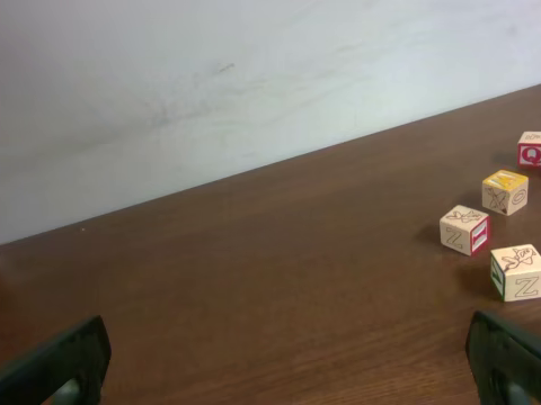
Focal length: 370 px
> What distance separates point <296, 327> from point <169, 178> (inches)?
Approximately 16.4 inches.
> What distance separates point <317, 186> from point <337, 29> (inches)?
Approximately 9.5 inches.
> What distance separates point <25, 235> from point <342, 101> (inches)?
Approximately 24.4 inches.
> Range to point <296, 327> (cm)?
31.6 centimetres from the camera.
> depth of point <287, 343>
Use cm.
Point <287, 343> sits about 30.5 centimetres away.
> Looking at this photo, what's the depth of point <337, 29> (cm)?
Estimated at 54.4 centimetres.
